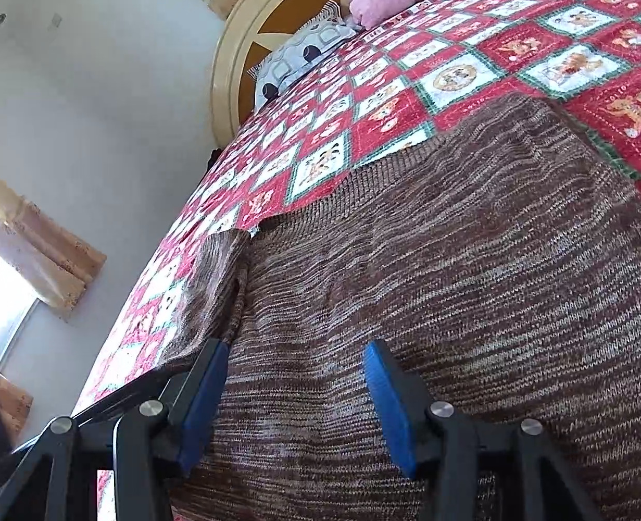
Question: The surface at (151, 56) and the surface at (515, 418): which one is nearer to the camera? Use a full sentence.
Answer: Of the surface at (151, 56) and the surface at (515, 418), the shallower in depth is the surface at (515, 418).

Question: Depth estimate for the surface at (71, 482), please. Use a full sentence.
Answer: The surface at (71, 482) has a depth from the camera of 4.0 centimetres.

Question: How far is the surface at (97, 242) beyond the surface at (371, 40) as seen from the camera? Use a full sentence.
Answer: Along the optical axis, the surface at (97, 242) is offset behind the surface at (371, 40) by 66.0 centimetres.

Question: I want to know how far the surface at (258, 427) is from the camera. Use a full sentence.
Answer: The surface at (258, 427) sits 14.1 centimetres from the camera.

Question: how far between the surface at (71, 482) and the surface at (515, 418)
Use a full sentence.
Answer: The actual distance between the surface at (71, 482) and the surface at (515, 418) is close to 11.6 centimetres.

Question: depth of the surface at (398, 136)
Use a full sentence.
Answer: Along the camera's viewing axis, the surface at (398, 136) is 27.5 centimetres out.

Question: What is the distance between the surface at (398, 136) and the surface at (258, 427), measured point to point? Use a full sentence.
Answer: The real-world distance between the surface at (398, 136) and the surface at (258, 427) is approximately 25.9 centimetres.

